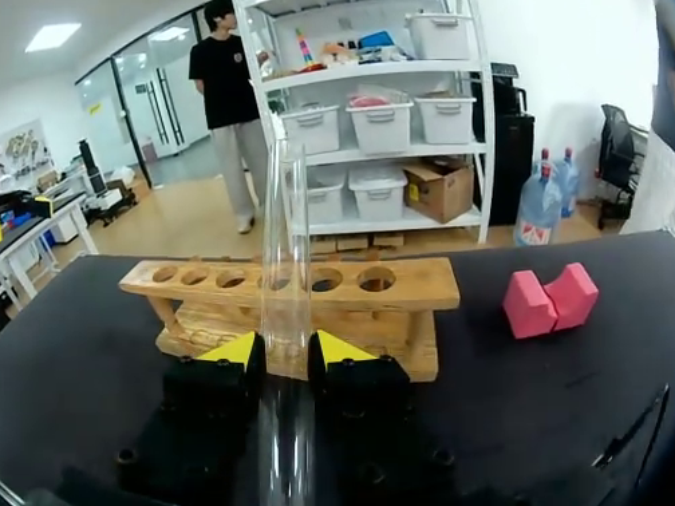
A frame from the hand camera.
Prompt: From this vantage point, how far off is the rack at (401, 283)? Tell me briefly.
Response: Depth: 5.9 inches.

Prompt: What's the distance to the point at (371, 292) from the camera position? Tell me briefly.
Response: 5.8 inches or so.

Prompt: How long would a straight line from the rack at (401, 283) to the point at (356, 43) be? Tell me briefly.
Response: roughly 64.3 inches

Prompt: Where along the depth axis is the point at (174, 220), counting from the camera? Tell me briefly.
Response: About 97.0 inches from the camera.

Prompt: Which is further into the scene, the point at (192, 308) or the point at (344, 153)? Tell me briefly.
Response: The point at (344, 153).

